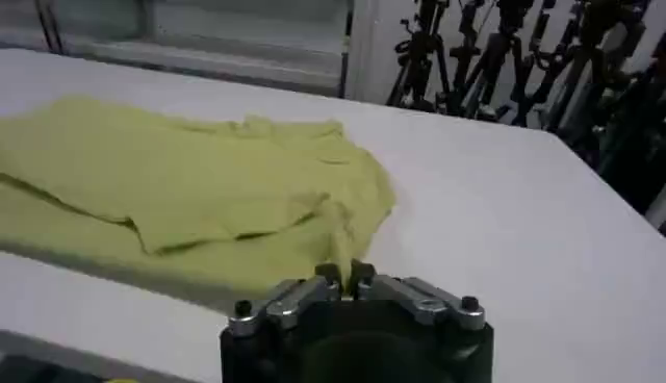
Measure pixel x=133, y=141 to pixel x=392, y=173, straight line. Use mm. 334 millimeters
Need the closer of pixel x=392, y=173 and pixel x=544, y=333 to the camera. Pixel x=544, y=333
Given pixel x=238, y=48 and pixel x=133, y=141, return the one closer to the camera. Pixel x=133, y=141
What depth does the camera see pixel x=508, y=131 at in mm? 624 millimeters
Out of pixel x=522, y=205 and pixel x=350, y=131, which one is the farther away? Pixel x=350, y=131
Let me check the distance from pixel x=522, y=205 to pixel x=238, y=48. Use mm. 1300 millimeters
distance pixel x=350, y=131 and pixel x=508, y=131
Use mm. 302 millimeters
